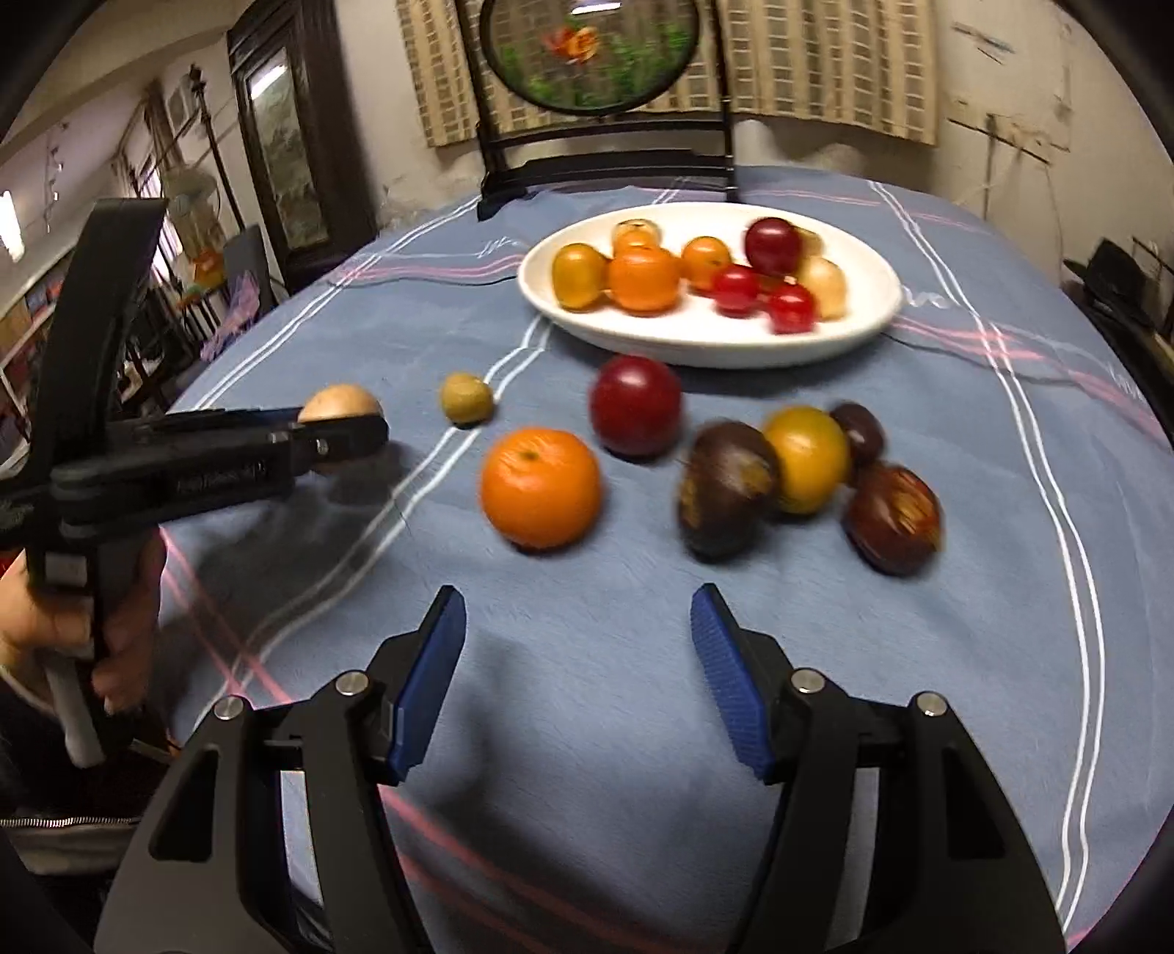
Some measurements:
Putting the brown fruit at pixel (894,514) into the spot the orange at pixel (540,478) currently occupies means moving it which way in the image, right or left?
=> left
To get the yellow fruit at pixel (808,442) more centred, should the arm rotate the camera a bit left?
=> no
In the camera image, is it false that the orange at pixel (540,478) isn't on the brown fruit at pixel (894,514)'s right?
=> no
